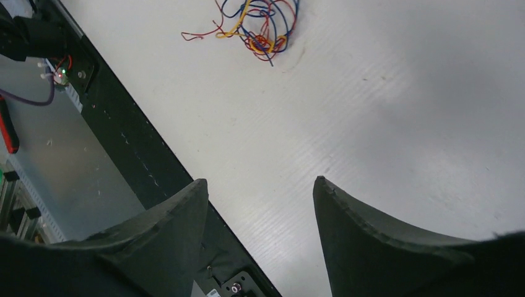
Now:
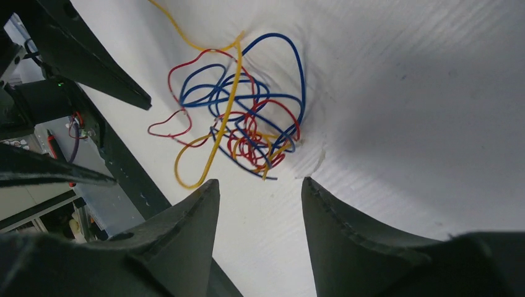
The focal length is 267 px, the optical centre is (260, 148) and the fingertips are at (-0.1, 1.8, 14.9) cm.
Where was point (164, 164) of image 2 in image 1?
[166, 90]
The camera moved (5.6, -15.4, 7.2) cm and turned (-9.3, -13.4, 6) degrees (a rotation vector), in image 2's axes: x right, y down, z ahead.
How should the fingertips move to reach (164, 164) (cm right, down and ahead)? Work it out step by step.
Match in image 1: (166, 90)
Lens distortion: small
Without the rotation = (166, 90) rotated by (9.3, 13.4, -6) degrees = (222, 54)
Disparity in y = 54 - 164 = -110 px
Pixels from centre = 54 - 148 = -94 px
Depth = (focal length * move down - pixels from centre * move ahead) / disparity = (267 * (-15.4) - (-94) * 7.2) / (-110) = (-4111.8 - (-676.8)) / (-110) = -3435 / (-110) = 31.2 cm
Right of the camera = (x - centre x) * depth / focal length = (164 - 260) * 31.2 / 267 = -11.2 cm
Down from the camera = (y - centre y) * depth / focal length = (164 - 148) * 31.2 / 267 = 1.9 cm
Offset = (right, down, depth) - fingertips = (-11.2, 1.9, 31.2) - (-0.1, 1.8, 14.9) = (-11.1, 0.1, 16.3) cm
If I closed now, would that point be between the fingertips? no
